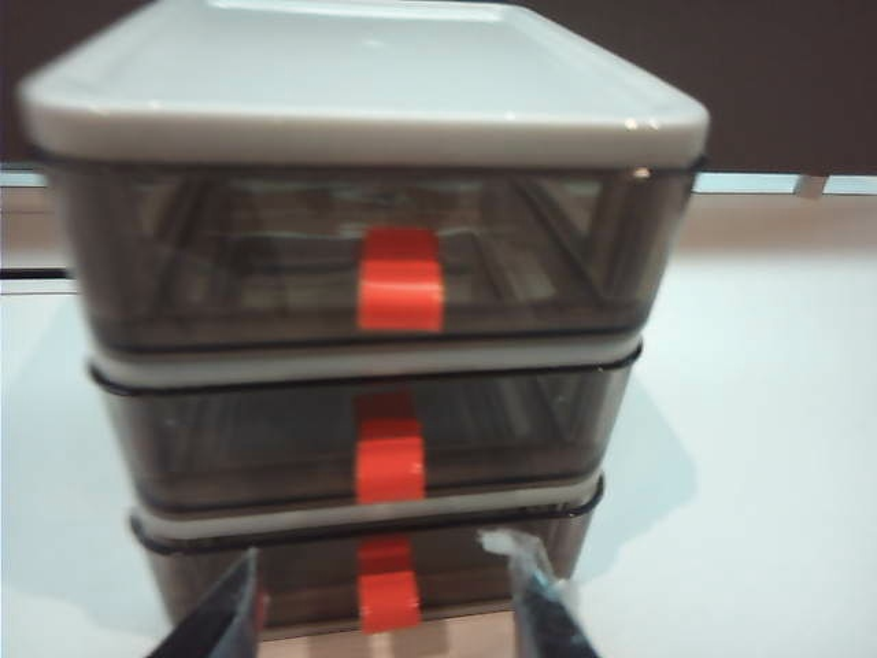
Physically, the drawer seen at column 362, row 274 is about 4.9 in in length.
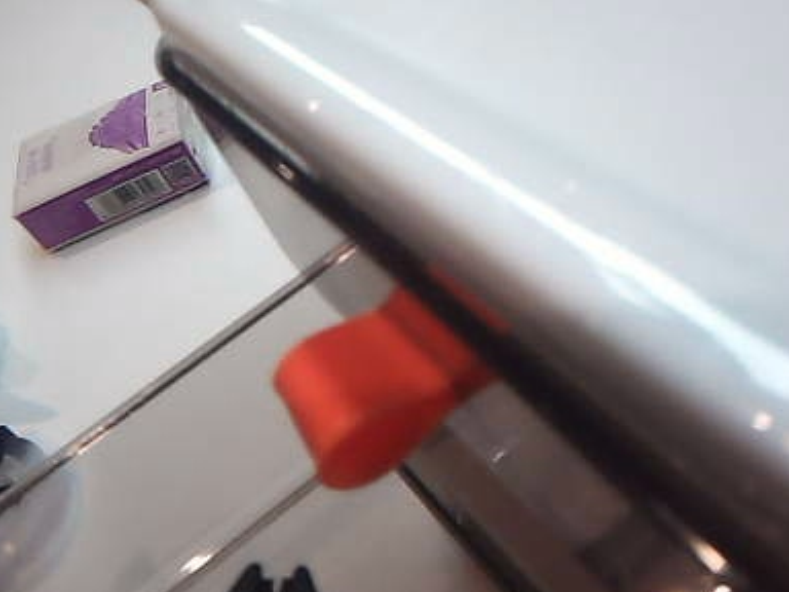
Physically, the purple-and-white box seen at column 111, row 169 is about 2.9 in in length.
